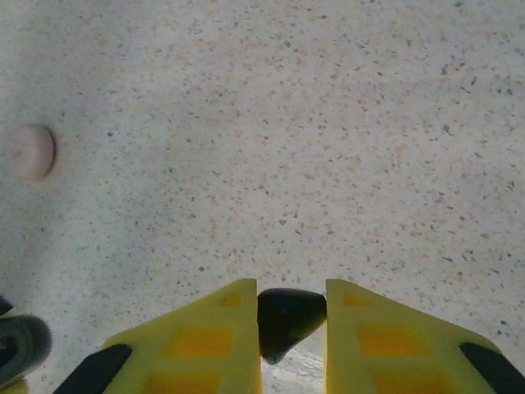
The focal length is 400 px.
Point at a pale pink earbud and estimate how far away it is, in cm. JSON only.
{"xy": [34, 151], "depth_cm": 33.7}
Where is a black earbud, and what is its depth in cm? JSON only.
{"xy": [283, 321], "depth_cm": 8.3}
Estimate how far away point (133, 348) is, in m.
0.062
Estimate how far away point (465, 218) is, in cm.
20.5
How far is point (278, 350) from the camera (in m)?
0.084
